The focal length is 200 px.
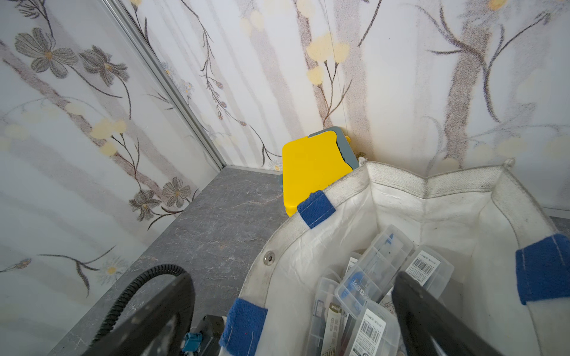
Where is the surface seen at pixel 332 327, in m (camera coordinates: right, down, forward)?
(0.054, 0.180, 0.249)

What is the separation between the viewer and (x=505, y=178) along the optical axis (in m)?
0.181

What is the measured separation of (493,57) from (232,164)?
2.725 ft

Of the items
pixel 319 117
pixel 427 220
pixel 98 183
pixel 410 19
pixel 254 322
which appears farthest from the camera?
pixel 98 183

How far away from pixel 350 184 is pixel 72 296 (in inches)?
33.86

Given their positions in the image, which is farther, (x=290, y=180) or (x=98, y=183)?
(x=98, y=183)

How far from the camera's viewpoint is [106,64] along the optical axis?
1.925 ft

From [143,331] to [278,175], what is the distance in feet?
2.124

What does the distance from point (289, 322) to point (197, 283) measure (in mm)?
383

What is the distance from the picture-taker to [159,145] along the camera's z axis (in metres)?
0.723

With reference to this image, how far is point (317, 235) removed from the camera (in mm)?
258

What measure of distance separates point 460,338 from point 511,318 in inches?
6.04

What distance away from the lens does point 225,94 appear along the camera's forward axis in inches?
24.87

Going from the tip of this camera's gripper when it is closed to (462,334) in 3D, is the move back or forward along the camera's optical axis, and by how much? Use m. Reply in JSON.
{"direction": "back", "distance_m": 0.034}

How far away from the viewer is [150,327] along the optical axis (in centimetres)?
7.0

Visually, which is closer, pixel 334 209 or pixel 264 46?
pixel 334 209

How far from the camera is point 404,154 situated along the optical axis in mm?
470

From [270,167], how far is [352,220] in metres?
0.531

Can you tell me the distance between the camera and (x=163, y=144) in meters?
0.733

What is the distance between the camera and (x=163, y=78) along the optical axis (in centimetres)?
69.3

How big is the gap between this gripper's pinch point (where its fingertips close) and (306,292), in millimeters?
200

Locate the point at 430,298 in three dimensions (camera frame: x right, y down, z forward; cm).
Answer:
(5.3, 4.4, 7.5)

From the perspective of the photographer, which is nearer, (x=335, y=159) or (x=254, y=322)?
(x=254, y=322)

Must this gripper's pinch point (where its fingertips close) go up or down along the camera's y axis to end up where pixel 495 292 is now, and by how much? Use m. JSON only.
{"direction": "down", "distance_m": 0.043}

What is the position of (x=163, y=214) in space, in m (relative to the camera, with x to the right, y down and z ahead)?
(-0.478, 0.150, 0.763)

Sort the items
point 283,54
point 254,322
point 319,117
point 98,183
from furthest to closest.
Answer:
1. point 98,183
2. point 319,117
3. point 283,54
4. point 254,322

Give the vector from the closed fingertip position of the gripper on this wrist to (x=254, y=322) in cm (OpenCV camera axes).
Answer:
(-3.2, 7.8, 8.9)
